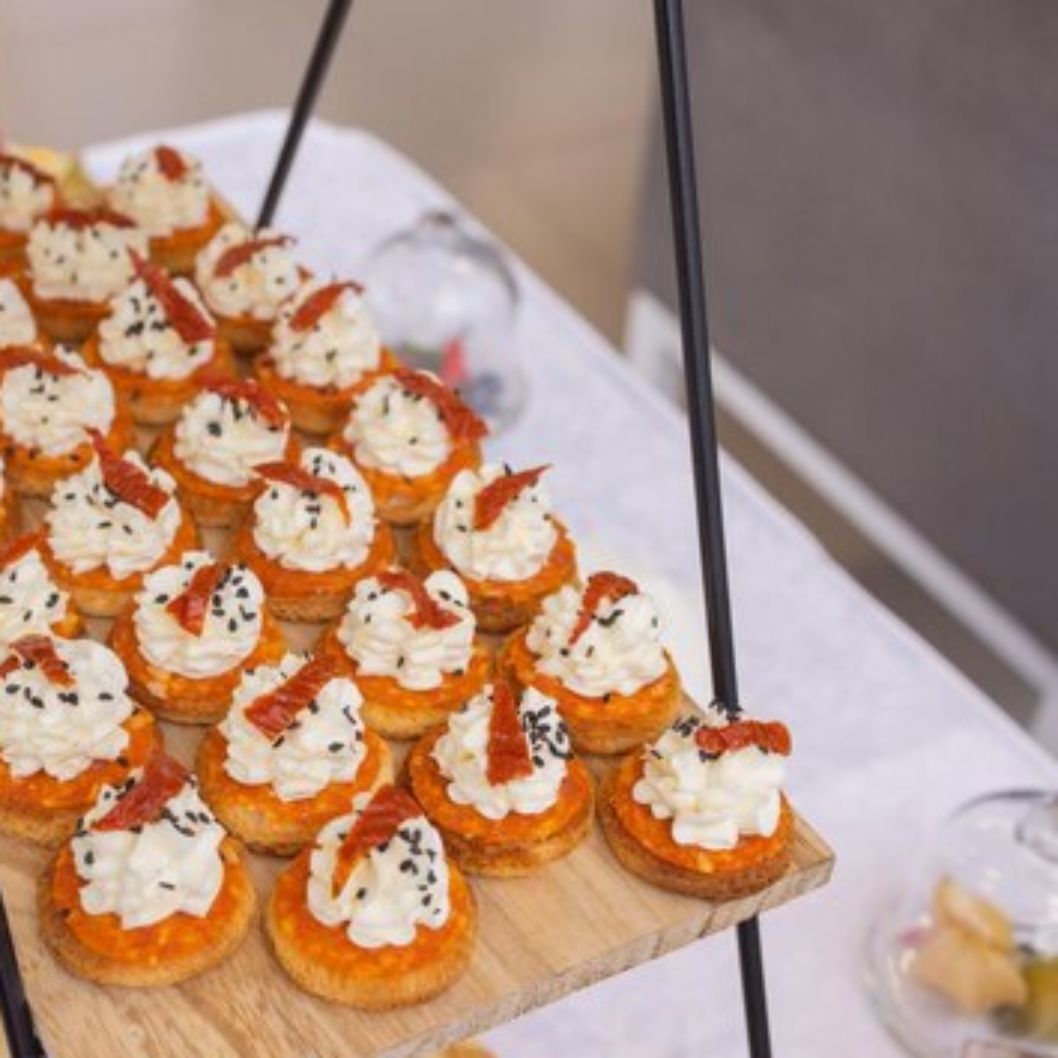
(1) How much farther from the camera is pixel (434,482) than pixel (390,832) in cm?
Solution: Pixel (434,482) is 13.0 cm farther back.
(2) Find the real distance, not the image one, between the white cream swirl seen at (300,742) and the canape seen at (147,886). Give it in cm.
Solution: ~6.6 cm
(3) Using depth, how far is pixel (390,832) from pixel (103,942) in cm?
Solution: 7.1 cm or so.
